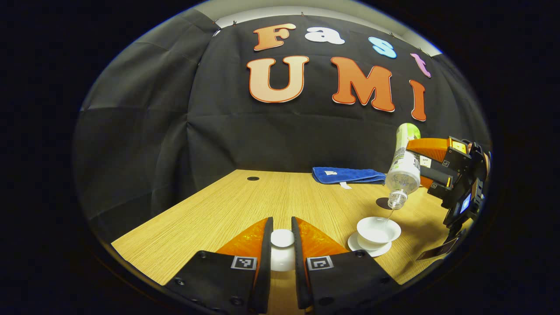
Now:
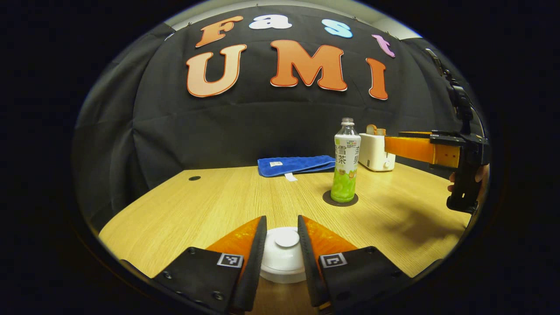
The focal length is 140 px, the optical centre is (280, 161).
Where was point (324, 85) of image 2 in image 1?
[376, 105]
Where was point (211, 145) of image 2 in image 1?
[271, 149]
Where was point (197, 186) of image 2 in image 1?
[258, 186]
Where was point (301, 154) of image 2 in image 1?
[351, 166]
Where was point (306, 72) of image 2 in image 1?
[363, 92]
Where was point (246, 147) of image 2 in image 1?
[304, 155]
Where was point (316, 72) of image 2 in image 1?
[370, 93]
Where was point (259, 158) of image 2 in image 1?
[314, 166]
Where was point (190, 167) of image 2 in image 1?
[243, 167]
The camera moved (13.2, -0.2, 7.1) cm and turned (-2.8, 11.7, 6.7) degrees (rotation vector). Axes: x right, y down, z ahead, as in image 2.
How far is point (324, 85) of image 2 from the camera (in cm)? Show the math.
Match in image 1: (376, 105)
Lens distortion: too large to triangulate
Depth by eye ≈ 55.1 cm
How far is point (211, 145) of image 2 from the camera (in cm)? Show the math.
Match in image 1: (271, 149)
Lens distortion: too large to triangulate
Depth by eye ≈ 61.6 cm
